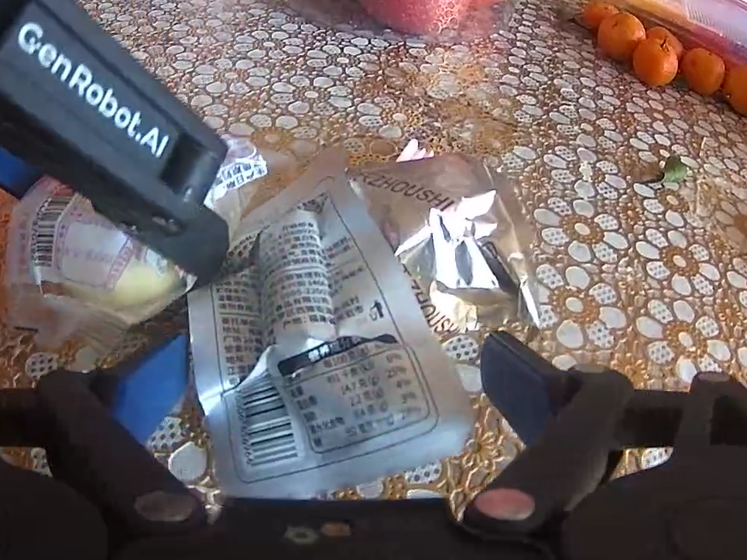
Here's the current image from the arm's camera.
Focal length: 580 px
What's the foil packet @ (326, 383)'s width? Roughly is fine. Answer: 6cm.
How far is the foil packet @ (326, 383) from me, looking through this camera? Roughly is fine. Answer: 13cm.
